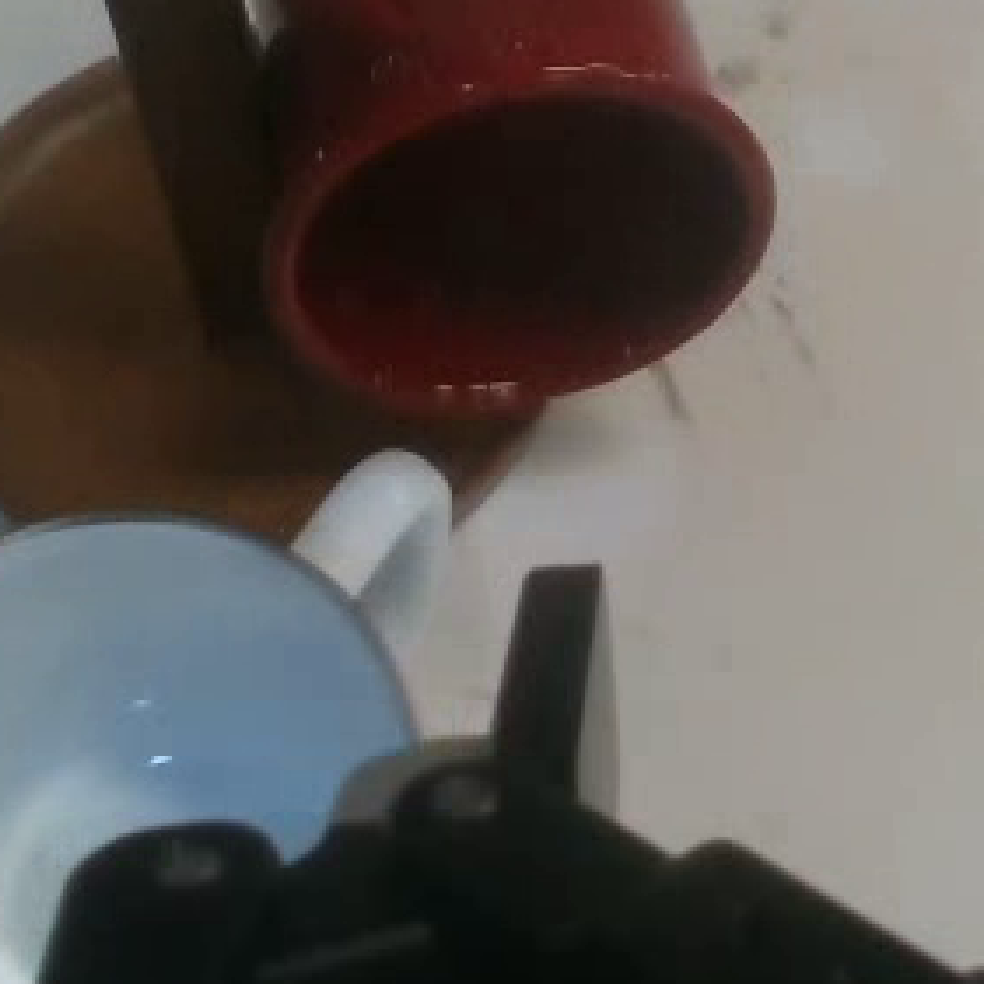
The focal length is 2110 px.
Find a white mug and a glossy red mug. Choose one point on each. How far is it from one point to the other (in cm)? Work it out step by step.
White mug: pixel (71, 688), depth ≈ 38.9 cm
Glossy red mug: pixel (523, 197), depth ≈ 46.0 cm
Gap in the image plane ≈ 12.0 cm
Depth gap = 46.0 - 38.9 = 7.1 cm
Distance = √(gap in the image plane² + depth gap²) = √(12.0² + 7.1²) = 13.9 cm
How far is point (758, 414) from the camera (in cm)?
48.6
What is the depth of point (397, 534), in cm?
38.4
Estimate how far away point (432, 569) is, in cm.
41.4
